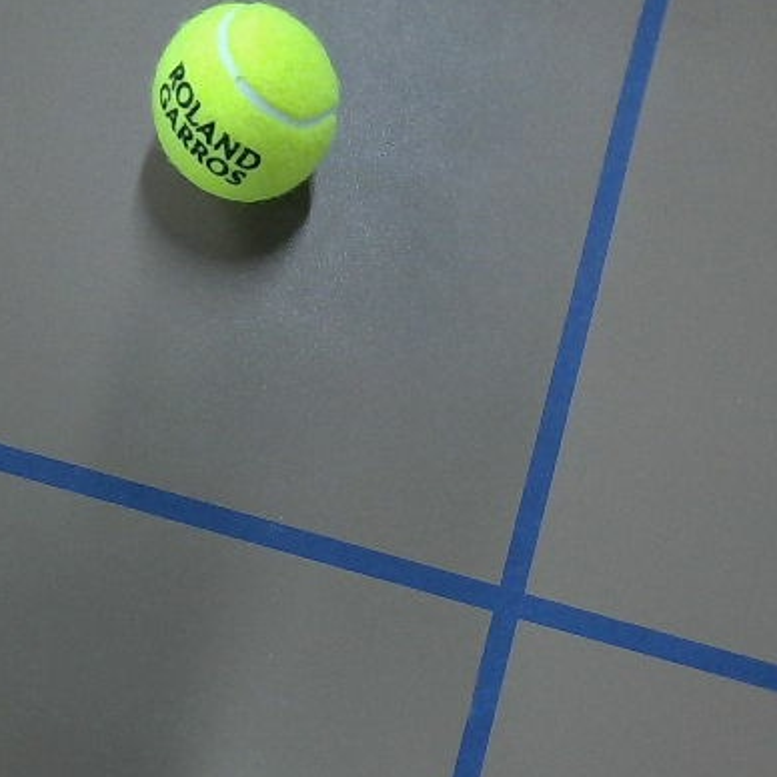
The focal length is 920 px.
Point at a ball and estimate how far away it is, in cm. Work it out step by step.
Location: (247, 95)
Opposite edges: (153, 102), (339, 102)
Size in pixels = 339 − 153 = 186 px
Real size ≈ 6.6 cm
Distance = focal length × real size ÷ size in pixels = 920 × 6.6 ÷ 186 = 32.6 cm
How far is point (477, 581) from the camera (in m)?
0.359
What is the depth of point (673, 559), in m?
0.365
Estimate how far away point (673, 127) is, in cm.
38.8
